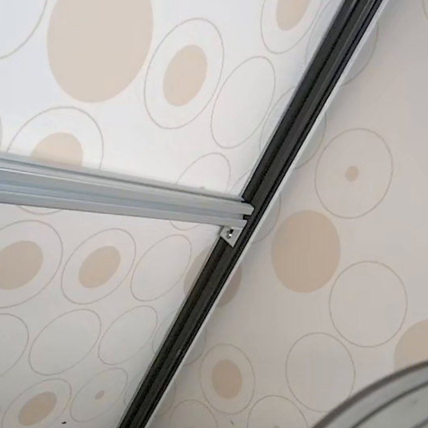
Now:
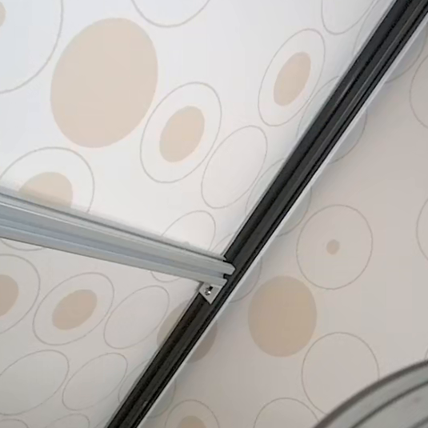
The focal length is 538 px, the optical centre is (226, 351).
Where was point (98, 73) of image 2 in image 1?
[92, 24]
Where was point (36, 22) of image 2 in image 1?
out of view
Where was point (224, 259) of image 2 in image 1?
[242, 200]
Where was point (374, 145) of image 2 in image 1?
[388, 59]
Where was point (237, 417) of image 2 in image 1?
[269, 356]
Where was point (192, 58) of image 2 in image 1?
out of view
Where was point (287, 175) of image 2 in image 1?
[299, 104]
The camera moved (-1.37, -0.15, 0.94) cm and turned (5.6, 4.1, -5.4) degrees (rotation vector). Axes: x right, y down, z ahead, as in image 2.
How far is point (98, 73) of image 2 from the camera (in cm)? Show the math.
Match in image 1: (92, 24)
Lens distortion: small, but non-square pixels can throw off triangulation
Depth by eye ≈ 44.9 cm
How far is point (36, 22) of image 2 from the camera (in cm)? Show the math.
Match in image 1: out of view, so can't triangulate
Depth by eye ≈ 38.9 cm
